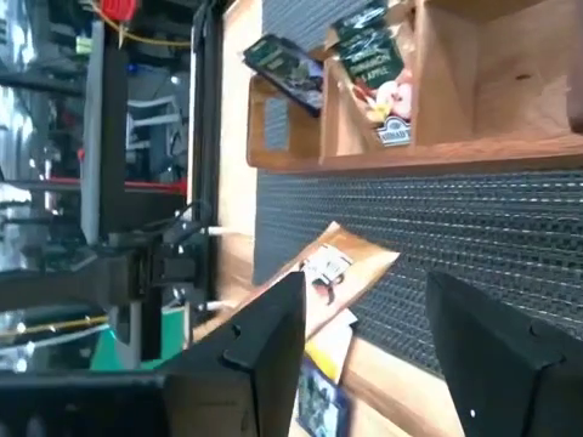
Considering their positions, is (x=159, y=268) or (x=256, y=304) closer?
(x=256, y=304)

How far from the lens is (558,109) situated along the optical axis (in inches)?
5.98

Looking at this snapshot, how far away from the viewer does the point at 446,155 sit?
155mm

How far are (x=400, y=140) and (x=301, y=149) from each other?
4.40 inches

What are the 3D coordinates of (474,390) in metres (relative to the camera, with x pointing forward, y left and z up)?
(0.074, -0.036, -0.034)

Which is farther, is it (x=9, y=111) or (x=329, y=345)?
(x=9, y=111)

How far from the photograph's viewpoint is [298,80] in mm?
273

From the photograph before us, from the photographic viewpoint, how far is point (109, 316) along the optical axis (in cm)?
99.2

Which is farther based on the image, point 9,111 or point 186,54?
point 186,54

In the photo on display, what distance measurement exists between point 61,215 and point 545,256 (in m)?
3.543

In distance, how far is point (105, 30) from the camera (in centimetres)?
85.6

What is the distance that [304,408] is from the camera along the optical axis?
351 millimetres

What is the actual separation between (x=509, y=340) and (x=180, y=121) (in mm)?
3041

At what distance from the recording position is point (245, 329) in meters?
0.072

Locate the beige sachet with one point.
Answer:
(327, 278)

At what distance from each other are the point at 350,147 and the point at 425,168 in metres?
0.072

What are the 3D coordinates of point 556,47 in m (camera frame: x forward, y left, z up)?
(0.151, -0.110, 0.071)

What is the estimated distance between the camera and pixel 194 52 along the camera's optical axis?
0.640 meters
